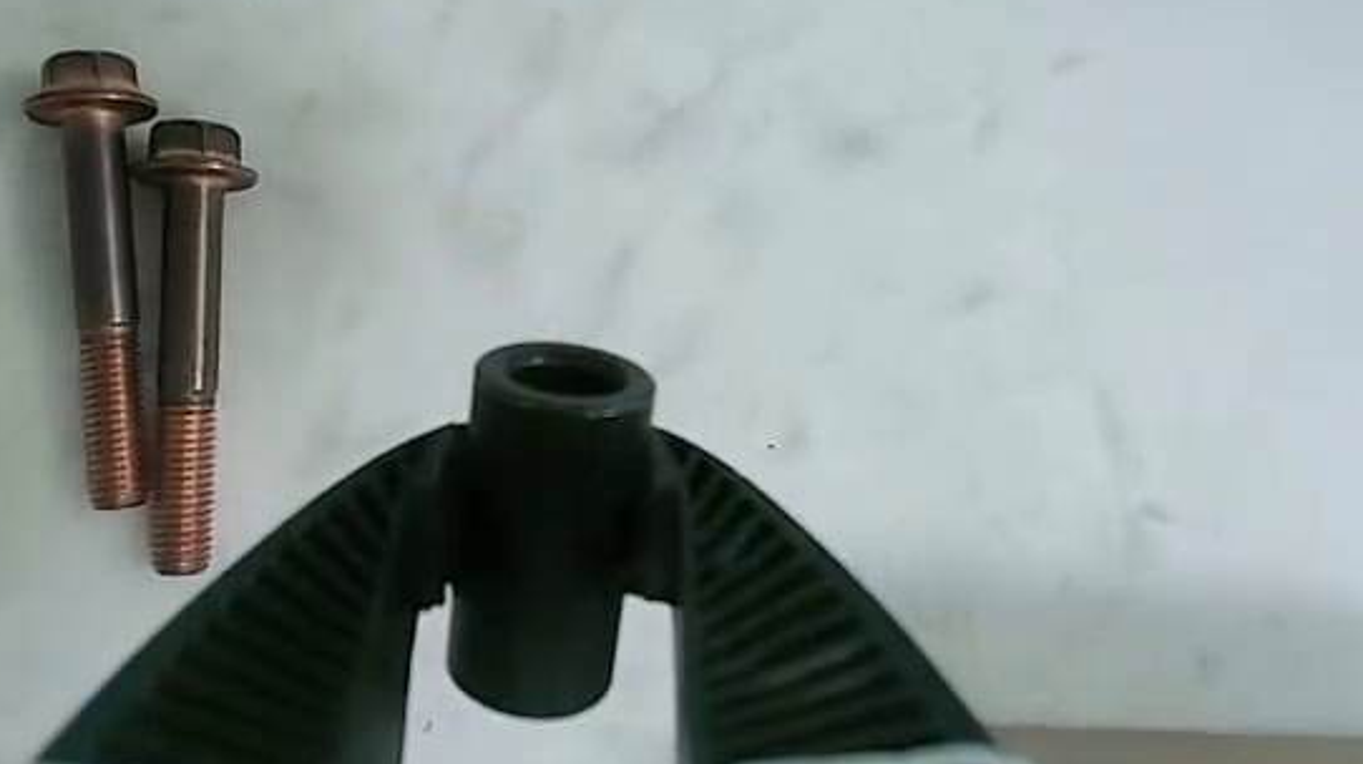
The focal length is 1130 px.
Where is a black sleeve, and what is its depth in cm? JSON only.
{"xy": [557, 415], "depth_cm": 11.8}
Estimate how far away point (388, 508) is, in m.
0.12
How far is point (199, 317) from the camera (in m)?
0.19
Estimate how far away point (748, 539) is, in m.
0.11
